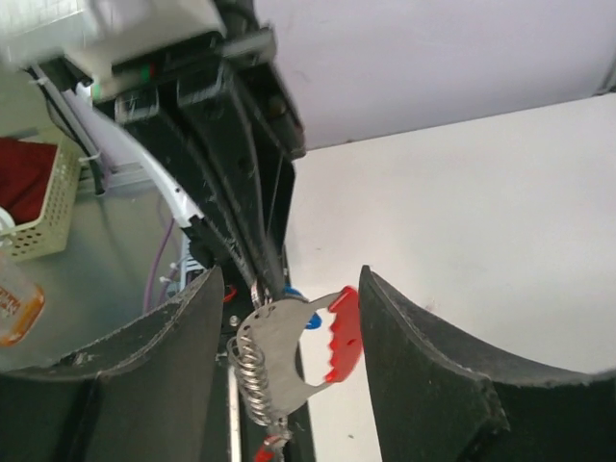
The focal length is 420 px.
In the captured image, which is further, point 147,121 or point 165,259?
point 165,259

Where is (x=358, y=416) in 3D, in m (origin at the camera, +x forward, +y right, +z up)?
(0.481, 0.058, -0.215)

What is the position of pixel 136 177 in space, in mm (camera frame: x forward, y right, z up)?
(790, -333, 103)

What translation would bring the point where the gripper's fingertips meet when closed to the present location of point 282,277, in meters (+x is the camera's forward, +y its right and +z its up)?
(0.083, -0.008, -0.009)

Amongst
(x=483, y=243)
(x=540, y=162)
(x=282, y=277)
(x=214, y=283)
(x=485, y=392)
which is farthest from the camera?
(x=540, y=162)

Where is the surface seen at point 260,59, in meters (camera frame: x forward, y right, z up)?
(0.167, -0.020, 0.070)

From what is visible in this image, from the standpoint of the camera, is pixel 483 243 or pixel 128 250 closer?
pixel 483 243

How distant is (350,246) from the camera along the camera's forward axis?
635 mm

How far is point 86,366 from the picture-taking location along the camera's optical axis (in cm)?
6.6

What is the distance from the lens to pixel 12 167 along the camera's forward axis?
74.7 centimetres

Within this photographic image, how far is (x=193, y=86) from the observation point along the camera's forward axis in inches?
6.19

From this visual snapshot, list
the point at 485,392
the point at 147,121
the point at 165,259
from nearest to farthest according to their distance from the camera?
the point at 485,392
the point at 147,121
the point at 165,259

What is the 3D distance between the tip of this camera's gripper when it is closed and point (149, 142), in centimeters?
8.4

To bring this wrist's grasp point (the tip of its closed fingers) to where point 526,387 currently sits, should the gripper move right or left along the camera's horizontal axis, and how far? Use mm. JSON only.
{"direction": "right", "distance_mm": 30}

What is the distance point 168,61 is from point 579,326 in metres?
0.56

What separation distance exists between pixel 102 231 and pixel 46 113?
0.786 feet

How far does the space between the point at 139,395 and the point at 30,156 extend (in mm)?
873

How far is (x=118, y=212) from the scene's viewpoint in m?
0.73

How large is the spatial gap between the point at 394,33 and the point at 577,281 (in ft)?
1.56

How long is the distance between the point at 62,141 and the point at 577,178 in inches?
35.06

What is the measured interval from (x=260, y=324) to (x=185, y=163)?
0.10m

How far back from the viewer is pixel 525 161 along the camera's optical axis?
0.71 meters

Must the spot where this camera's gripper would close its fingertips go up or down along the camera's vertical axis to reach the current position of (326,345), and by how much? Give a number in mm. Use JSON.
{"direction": "down", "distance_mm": 131}

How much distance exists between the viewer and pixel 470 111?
2.780 ft

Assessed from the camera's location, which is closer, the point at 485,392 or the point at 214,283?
the point at 485,392

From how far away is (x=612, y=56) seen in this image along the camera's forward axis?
0.80 m

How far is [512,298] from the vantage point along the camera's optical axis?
1.810 ft
